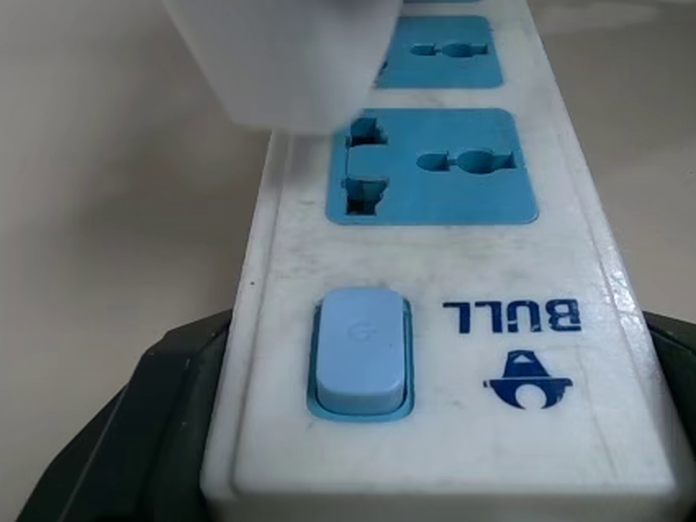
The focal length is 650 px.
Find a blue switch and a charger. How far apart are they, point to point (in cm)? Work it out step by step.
Blue switch: pixel (361, 354), depth ≈ 7.9 cm
Charger: pixel (269, 23), depth ≈ 7.0 cm
Difference across the image ≈ 3.8 cm
Depth difference = 7.9 - 7.0 = 0.9 cm
Distance = √(difference across the image² + depth difference²) = √(3.8² + 0.9²) = 3.9 cm
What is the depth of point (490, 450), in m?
0.073
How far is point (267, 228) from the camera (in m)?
0.101
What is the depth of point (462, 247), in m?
0.096
